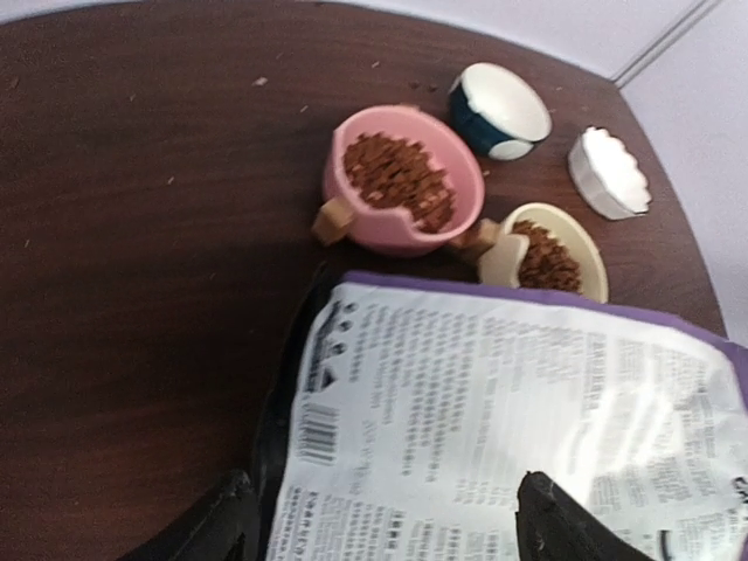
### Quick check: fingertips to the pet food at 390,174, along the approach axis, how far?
25.9cm forward.

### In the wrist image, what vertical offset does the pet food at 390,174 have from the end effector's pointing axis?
About 4.6cm up.

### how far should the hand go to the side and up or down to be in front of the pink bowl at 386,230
Just 0.2cm left and 1.5cm up.

